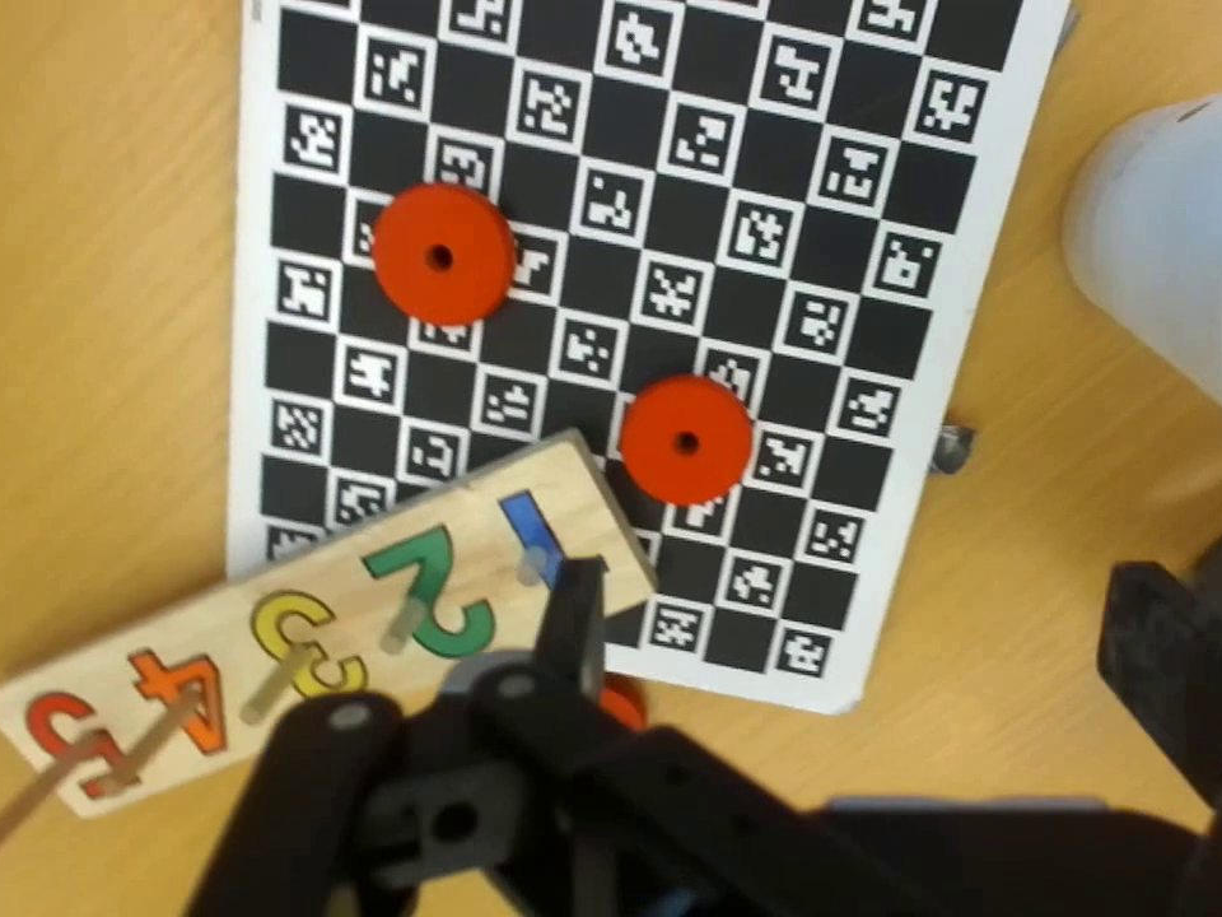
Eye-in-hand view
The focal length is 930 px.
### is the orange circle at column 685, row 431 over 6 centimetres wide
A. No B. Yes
A

